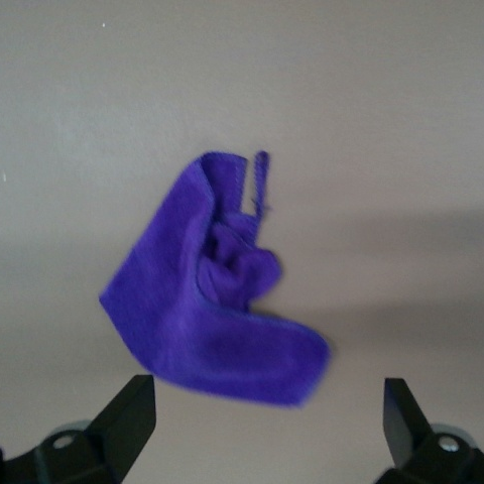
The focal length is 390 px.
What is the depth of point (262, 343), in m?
0.293
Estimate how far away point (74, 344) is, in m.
0.312
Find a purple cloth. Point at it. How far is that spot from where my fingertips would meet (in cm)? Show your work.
Where the fingertips would meet: pixel (273, 385), depth: about 16.4 cm
Purple cloth: pixel (176, 299), depth: about 28.2 cm
Forward = object depth - fingertip depth = 28.2 - 16.4 = 11.8 cm
Right of the fingertips: about -7.8 cm
Down from the fingertips: about -1.9 cm
Distance = sqrt(forward^2 + right^2 + down^2) = sqrt(11.8^2 + (-7.8)^2 + (-1.9)^2) = 14.3 cm
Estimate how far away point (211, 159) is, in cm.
27.9
